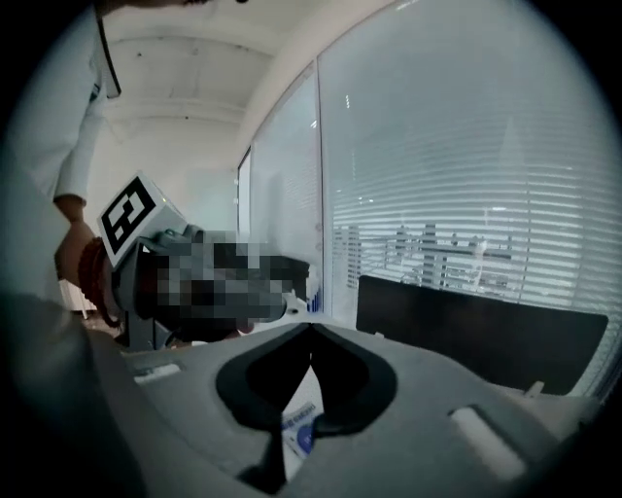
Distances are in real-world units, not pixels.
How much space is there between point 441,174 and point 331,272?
526 millimetres

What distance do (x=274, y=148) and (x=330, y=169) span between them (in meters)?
0.70

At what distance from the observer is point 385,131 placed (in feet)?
1.22

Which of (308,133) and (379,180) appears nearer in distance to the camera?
(379,180)

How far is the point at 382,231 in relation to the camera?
0.44m

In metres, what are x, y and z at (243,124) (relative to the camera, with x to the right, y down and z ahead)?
(-1.044, -1.872, 1.721)

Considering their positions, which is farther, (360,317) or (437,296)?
(360,317)

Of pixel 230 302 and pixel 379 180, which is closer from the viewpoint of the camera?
pixel 230 302

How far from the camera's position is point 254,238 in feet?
4.86

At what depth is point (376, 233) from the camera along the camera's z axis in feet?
1.50

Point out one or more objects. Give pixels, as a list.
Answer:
- pack (301, 430)

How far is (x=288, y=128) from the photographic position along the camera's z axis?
821 millimetres

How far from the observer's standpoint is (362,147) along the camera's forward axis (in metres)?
0.45

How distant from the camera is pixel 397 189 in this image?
0.39 metres

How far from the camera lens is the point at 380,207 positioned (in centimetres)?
43.7

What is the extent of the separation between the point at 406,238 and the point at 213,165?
271.2 centimetres

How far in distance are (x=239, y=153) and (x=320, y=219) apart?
6.904ft

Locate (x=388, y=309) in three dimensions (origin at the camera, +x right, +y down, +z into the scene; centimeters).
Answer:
(23.8, 19.3, 41.0)
